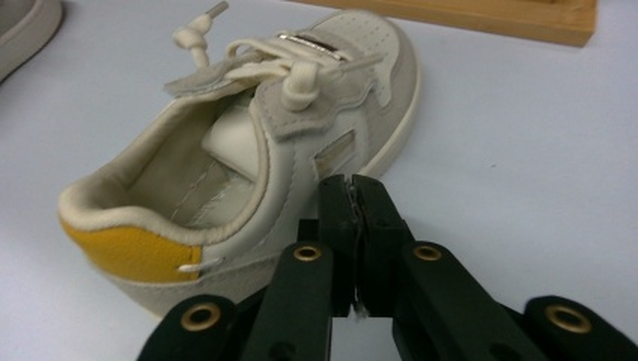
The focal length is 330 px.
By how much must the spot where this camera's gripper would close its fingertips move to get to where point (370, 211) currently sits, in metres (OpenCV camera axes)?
(0.004, 0.001, -0.031)

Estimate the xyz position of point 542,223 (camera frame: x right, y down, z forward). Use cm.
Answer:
(8.9, 1.7, 12.9)

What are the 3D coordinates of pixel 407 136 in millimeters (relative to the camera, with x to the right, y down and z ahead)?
(42, -21, 154)

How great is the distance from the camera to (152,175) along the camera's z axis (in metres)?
0.123

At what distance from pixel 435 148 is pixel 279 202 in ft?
0.301

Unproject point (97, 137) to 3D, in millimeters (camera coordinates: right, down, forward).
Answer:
(-126, -24, 185)

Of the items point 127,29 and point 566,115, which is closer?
point 566,115

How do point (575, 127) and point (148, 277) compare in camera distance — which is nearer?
point (148, 277)

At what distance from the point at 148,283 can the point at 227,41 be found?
6.67 inches

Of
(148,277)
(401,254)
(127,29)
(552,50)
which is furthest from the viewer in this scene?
(127,29)

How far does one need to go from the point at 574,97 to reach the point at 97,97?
10.53 inches

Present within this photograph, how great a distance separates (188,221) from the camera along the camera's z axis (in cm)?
12.8

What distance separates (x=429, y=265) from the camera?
6.6 centimetres

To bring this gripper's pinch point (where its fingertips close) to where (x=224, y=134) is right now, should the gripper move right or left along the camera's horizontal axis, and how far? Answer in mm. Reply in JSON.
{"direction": "left", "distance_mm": 45}

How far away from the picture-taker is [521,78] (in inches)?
6.65

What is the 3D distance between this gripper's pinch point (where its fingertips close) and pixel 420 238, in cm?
4.2

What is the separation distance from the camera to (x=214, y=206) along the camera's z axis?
0.133 meters

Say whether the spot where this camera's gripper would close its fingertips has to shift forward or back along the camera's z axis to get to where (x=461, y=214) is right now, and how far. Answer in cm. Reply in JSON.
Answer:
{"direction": "forward", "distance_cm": 2.3}

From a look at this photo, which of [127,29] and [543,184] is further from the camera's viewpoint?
[127,29]

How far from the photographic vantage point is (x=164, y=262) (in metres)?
0.096

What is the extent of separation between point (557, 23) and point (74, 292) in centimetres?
26.9

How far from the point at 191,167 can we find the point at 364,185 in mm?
76

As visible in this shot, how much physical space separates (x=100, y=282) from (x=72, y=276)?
0.047 feet

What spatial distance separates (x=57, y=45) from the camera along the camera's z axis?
238 millimetres

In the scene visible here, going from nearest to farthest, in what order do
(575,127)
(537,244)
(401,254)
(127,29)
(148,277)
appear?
(401,254) < (148,277) < (537,244) < (575,127) < (127,29)

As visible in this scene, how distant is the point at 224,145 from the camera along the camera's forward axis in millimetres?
126

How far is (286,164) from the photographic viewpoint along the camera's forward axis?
0.100 m
